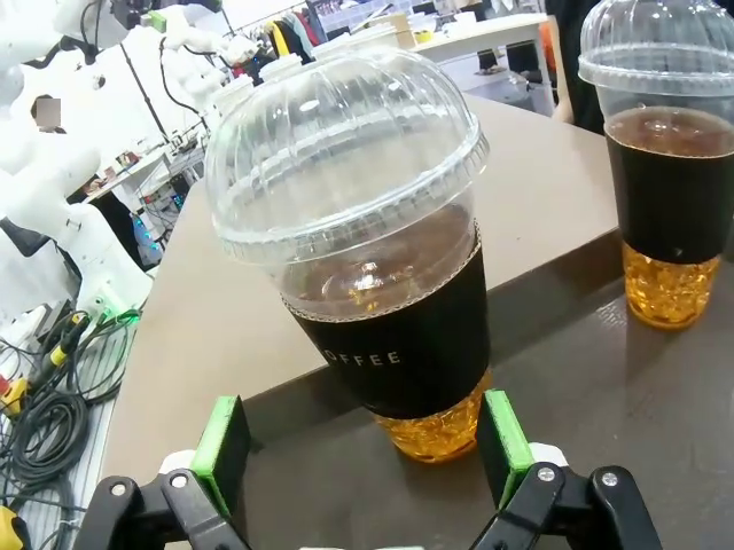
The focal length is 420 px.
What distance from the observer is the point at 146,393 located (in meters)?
0.329

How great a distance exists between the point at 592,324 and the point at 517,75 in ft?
15.215

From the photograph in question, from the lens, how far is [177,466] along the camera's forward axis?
9.7 cm

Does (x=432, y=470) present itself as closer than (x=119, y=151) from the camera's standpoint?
Yes

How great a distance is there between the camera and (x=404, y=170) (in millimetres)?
99

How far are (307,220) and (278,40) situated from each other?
170.15 inches

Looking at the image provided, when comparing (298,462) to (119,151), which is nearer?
(298,462)

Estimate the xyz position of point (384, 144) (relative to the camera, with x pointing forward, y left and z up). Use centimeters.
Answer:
(9.9, -0.4, 3.5)

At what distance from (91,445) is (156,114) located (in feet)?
7.913

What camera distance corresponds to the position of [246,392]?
290 mm

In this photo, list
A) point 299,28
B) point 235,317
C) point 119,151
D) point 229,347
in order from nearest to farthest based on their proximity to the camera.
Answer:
1. point 229,347
2. point 235,317
3. point 119,151
4. point 299,28

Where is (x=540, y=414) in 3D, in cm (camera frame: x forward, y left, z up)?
(19.6, -8.9, -6.7)

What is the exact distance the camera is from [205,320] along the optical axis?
1.286 ft

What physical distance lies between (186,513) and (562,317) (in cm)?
23.1

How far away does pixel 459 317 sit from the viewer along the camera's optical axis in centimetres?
13.0

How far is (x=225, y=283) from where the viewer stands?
439 millimetres

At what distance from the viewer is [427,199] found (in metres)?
0.099

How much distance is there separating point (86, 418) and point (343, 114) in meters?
0.697

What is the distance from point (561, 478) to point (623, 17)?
166 mm

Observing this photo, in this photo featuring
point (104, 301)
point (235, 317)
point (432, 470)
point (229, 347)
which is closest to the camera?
point (432, 470)

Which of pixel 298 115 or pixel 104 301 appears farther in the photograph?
pixel 104 301

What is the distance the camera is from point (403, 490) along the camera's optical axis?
190 mm

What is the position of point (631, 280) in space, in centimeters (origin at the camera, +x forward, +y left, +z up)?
(20.8, -15.2, 0.3)
